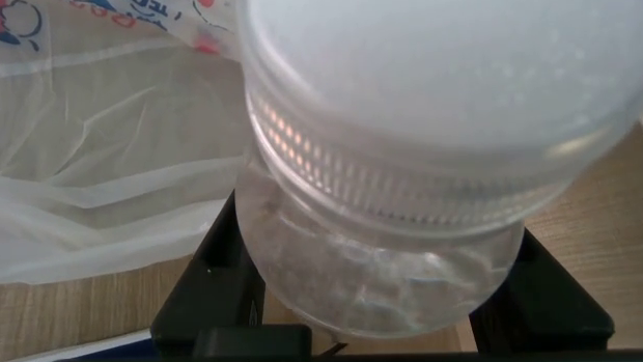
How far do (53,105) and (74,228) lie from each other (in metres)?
0.10

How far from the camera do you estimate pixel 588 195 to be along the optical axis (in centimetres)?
27.9

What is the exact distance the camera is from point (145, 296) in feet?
0.72

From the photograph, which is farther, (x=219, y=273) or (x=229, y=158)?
(x=229, y=158)

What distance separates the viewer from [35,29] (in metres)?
0.24

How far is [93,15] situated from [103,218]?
0.16 metres

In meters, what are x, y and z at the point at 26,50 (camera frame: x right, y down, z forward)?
(-0.205, -0.091, 0.234)

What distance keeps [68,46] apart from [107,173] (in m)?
0.10

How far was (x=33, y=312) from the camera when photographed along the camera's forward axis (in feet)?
0.62

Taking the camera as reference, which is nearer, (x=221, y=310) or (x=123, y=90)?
(x=221, y=310)

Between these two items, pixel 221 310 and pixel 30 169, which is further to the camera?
pixel 30 169

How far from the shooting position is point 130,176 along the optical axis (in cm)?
23.9

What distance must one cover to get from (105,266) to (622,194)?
1.155 ft

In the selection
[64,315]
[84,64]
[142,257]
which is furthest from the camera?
[84,64]

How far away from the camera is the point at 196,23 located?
0.28 metres

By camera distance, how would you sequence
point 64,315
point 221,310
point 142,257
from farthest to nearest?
point 64,315, point 142,257, point 221,310

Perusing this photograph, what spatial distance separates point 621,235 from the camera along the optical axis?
0.26 meters

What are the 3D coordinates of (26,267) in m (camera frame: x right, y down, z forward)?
(-0.107, 0.031, 0.122)

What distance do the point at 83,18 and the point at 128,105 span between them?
0.07m

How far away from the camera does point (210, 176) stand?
26.8cm

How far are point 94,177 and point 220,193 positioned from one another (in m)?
0.08

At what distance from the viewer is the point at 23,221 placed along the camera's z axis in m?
0.18

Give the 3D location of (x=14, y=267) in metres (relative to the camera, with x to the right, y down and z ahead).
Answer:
(-0.110, 0.031, 0.120)
